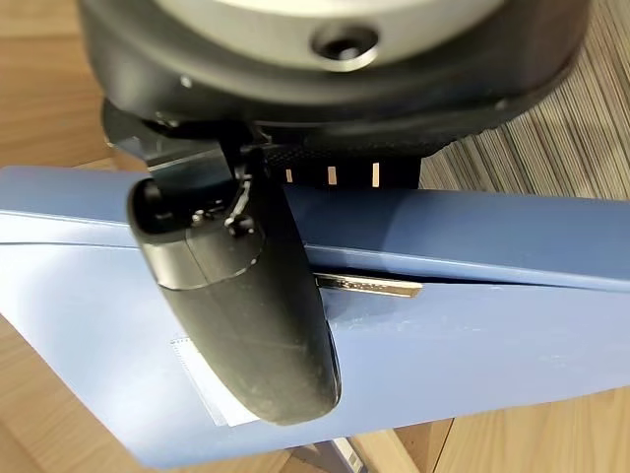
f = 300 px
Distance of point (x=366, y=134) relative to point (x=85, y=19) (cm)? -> Somewhere around 5.1 centimeters.
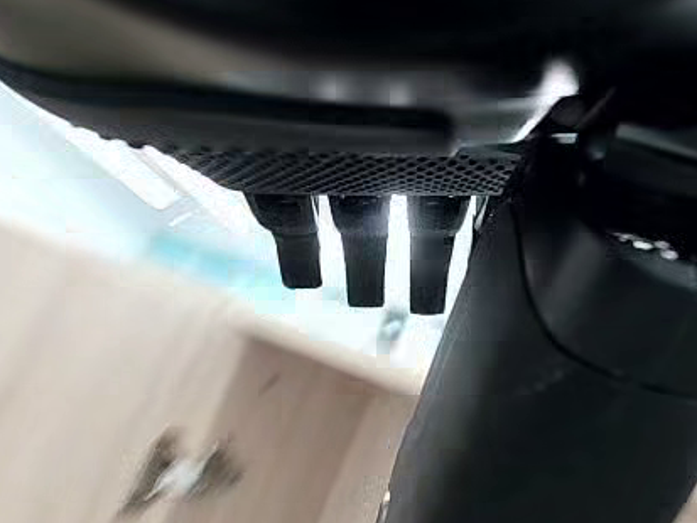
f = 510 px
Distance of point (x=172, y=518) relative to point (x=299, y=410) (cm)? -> Somewhere around 14.2 centimeters.
